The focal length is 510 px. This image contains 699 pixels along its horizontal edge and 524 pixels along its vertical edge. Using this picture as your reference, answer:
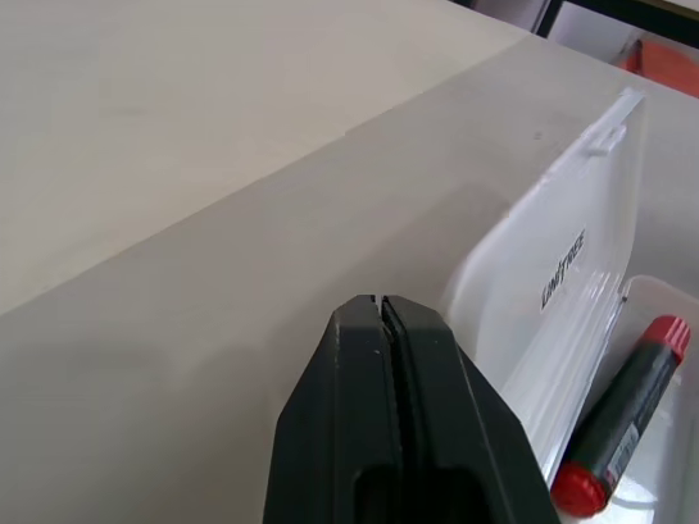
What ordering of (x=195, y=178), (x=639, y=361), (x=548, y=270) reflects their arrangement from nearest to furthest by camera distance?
(x=548, y=270)
(x=639, y=361)
(x=195, y=178)

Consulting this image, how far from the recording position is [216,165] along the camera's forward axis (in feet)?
0.83

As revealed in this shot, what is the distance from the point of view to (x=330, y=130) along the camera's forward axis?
303 millimetres

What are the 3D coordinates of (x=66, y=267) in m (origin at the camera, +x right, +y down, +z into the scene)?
(-0.104, 0.002, 0.184)

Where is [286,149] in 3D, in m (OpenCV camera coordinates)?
(-0.034, -0.061, 0.278)

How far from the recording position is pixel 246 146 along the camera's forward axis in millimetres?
272

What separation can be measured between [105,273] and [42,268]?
0.02m

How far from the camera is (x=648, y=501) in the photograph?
0.16 m

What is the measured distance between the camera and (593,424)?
0.16m

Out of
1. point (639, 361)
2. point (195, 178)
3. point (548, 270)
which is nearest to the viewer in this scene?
point (548, 270)

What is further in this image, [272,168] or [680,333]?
[272,168]

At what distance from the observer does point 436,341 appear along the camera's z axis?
74 millimetres

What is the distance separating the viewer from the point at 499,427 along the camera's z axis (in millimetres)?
64

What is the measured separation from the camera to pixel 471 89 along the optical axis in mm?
404

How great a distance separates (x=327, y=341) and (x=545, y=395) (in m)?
0.11

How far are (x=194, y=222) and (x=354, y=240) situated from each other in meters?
0.07

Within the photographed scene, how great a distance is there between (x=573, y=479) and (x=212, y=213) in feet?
0.57

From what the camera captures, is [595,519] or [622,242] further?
[622,242]

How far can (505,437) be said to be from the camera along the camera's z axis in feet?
0.21

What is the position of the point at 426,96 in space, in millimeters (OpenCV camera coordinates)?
(56, -120, 372)

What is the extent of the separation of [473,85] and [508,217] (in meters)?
0.34

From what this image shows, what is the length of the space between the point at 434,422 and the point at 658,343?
171 mm
